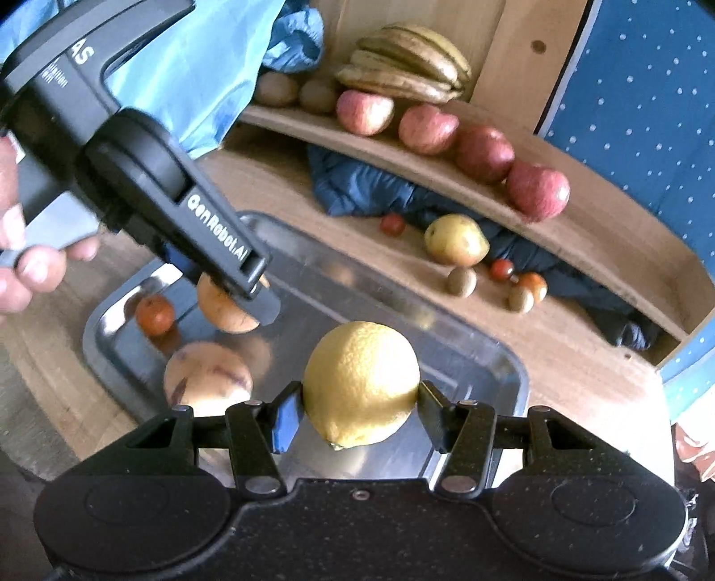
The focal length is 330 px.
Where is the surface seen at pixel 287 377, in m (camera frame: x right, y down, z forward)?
(-0.049, 0.046, 0.215)

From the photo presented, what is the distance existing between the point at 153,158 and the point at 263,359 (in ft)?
0.522

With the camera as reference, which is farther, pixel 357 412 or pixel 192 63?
pixel 192 63

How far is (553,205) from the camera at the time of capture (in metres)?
0.289

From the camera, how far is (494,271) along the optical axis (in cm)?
32.9

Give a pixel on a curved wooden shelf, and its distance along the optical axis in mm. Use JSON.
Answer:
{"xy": [469, 188], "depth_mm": 324}

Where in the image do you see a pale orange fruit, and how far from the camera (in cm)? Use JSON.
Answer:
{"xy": [207, 380], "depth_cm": 15.7}

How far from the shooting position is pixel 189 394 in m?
0.152

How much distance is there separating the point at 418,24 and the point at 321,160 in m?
0.226

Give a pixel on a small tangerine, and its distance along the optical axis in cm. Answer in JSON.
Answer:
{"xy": [154, 315], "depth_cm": 19.3}

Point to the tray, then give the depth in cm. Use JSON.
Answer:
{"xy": [510, 366], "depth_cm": 24.7}

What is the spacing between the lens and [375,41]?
0.969ft

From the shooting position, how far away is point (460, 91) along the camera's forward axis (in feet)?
1.096

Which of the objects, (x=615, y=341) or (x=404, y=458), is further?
(x=615, y=341)

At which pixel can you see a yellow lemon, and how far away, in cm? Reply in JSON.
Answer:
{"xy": [362, 384], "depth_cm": 12.0}

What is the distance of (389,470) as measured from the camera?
18.7cm

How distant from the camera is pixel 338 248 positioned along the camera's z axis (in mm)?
313

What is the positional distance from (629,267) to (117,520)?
1.558 ft

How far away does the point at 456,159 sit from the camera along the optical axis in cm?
35.2

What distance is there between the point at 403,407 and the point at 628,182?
0.420 meters

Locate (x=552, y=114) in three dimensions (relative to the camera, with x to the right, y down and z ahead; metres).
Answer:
(0.232, -0.235, 0.307)

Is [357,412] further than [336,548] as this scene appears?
Yes
